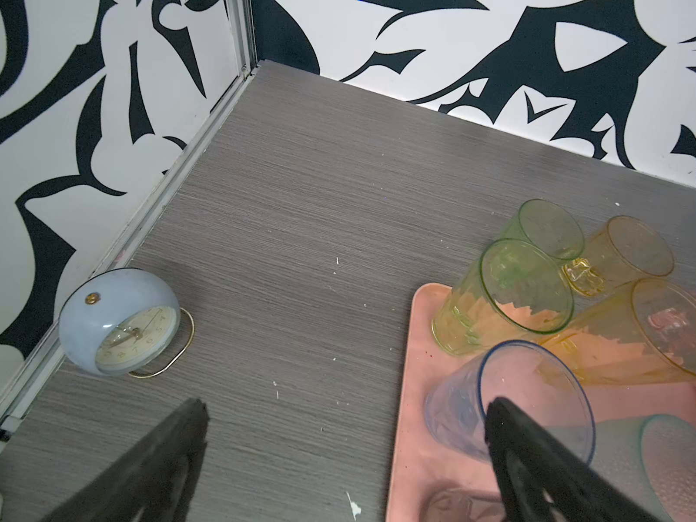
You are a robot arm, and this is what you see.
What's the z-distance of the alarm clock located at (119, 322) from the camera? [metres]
0.240
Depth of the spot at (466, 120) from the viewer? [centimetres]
59.7
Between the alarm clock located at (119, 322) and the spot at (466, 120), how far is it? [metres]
0.645
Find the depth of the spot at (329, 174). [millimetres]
473
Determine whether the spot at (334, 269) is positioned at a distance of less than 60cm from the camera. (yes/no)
Yes.
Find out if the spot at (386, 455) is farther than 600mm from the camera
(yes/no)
No.
